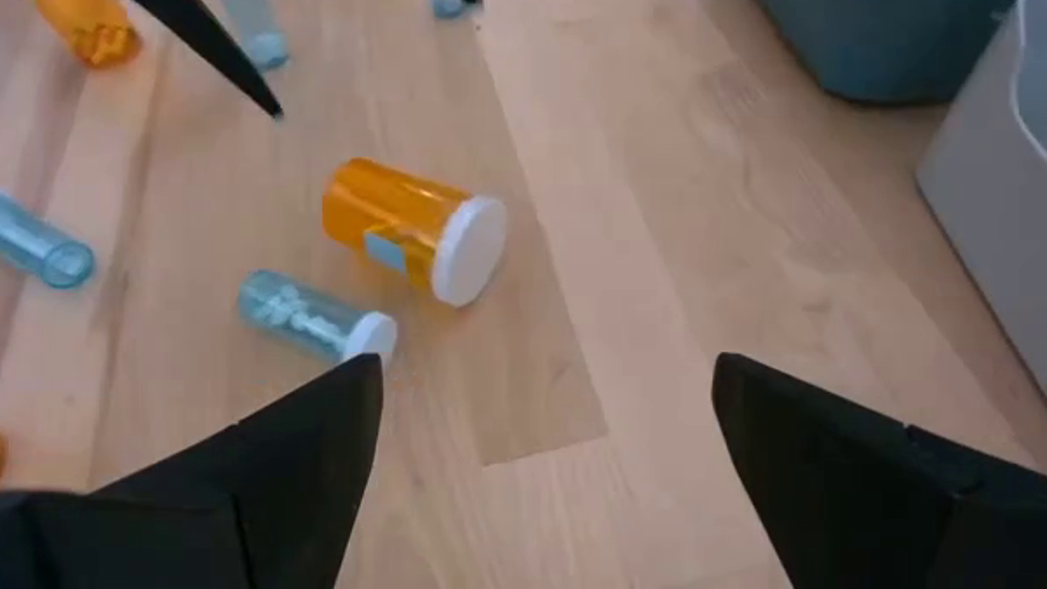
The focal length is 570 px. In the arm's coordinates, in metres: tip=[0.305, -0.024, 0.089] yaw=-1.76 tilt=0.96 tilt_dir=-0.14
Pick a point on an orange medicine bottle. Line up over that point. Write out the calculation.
Orange medicine bottle: at (425, 225)
Spot straight below the gripper: (542, 500)
Offset right in the picture ≈ -0.039 m
Offset up in the picture ≈ 0.089 m
Picture right, in the arm's axes = (cos(yaw), sin(yaw)) = (cos(-1.76), sin(-1.76)) = (-0.188, -0.982)
Picture up, in the arm's axes = (-sin(yaw), cos(yaw)) = (0.982, -0.188)
Move = offset right × picture right + offset up × picture up = -0.039 × (-0.188, -0.982) + 0.089 × (0.982, -0.188) = (0.095, 0.022) m
New position = tip + move = (0.305, -0.024) + (0.095, 0.022) = (0.400, -0.002) m
Length of the move = √(0.095² + 0.022²) = 0.098 m
Lined up before moving (within 0.02 m)? 0.098 ≥ 0.02, so no
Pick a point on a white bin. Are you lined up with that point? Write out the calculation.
White bin: at (983, 171)
Spot straight below the gripper: (542, 500)
Offset right in the picture ≈ 0.177 m
Offset up in the picture ≈ 0.111 m
Picture right, in the arm's axes = (cos(yaw), sin(yaw)) = (cos(-1.76), sin(-1.76)) = (-0.188, -0.982)
Picture up, in the arm's axes = (-sin(yaw), cos(yaw)) = (0.982, -0.188)
Move = offset right × picture right + offset up × picture up = 0.177 × (-0.188, -0.982) + 0.111 × (0.982, -0.188) = (0.076, -0.195) m
New position = tip + move = (0.305, -0.024) + (0.076, -0.195) = (0.381, -0.219) m
Length of the move = √(0.076² + (-0.195)²) = 0.209 m
Lined up (within 0.02 m)? 0.209 ≥ 0.02, so no
